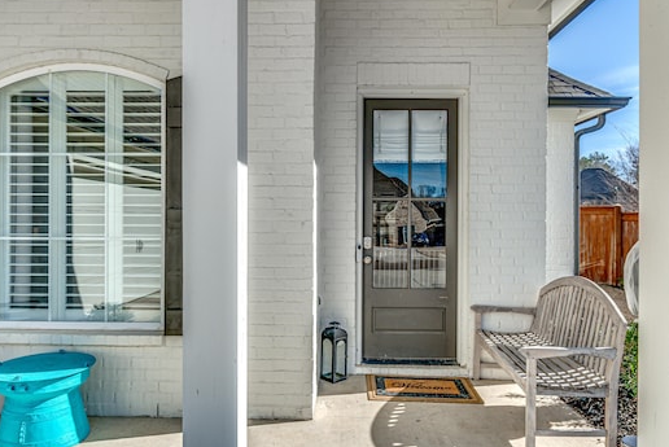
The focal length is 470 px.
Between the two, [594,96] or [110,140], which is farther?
[594,96]

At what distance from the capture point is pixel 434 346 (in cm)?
394

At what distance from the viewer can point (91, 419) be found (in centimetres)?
298

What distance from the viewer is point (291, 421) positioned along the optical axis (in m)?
2.99

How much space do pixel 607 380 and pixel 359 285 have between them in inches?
71.0

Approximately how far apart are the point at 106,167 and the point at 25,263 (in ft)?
2.81

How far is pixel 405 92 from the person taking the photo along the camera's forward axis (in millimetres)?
3826

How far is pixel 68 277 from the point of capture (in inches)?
122

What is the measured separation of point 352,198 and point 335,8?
61.1 inches

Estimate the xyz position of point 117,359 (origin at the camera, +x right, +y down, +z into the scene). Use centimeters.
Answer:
(-142, 89, 303)

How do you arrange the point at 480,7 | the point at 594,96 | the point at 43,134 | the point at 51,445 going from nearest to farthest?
the point at 51,445 < the point at 43,134 < the point at 480,7 < the point at 594,96

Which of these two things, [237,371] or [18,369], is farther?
[18,369]

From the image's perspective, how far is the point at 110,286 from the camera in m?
3.12

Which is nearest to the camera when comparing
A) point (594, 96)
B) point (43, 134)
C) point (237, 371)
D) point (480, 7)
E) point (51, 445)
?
point (237, 371)

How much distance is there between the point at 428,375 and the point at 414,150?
1806mm

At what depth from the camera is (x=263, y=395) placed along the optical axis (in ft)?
9.96

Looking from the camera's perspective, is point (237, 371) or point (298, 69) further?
point (298, 69)

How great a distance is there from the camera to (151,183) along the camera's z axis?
311 cm

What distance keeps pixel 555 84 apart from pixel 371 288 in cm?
289

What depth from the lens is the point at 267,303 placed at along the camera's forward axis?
305 cm

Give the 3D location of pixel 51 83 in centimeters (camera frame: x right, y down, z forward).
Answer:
(-190, -94, 307)

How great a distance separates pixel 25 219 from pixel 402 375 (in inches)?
117

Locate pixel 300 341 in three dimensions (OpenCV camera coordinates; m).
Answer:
(-0.22, 0.76, 3.05)
